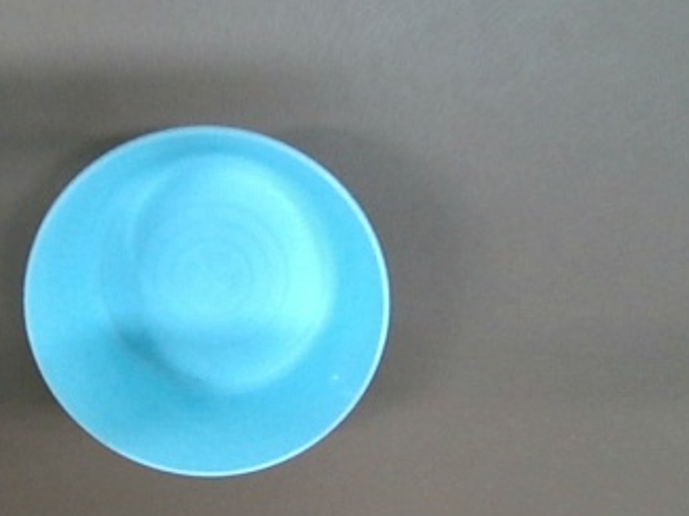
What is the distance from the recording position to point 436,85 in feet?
0.981

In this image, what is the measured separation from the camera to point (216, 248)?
304 millimetres

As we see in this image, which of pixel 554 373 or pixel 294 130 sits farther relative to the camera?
pixel 554 373

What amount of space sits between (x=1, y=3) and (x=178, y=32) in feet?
0.205

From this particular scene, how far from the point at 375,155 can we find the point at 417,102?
0.077ft

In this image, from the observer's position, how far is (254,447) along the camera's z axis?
0.935 feet

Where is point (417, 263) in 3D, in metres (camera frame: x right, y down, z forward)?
(0.027, 0.002, 0.315)

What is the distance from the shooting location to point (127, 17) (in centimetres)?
28.3

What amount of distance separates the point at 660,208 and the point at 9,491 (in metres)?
0.279

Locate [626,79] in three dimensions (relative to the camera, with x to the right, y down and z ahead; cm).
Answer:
(9.9, -6.3, 30.5)

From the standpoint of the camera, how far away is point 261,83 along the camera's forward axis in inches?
11.53

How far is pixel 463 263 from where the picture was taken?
31.6 centimetres

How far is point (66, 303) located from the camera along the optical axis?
11.09 inches

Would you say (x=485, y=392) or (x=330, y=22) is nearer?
(x=330, y=22)

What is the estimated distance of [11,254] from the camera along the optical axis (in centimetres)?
29.8

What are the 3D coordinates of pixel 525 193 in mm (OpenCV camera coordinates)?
(65, -23, 312)

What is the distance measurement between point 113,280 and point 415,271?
0.114 m

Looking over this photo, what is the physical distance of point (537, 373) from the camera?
330mm

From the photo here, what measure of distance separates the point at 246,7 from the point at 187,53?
2.6cm

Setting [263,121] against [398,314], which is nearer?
[263,121]
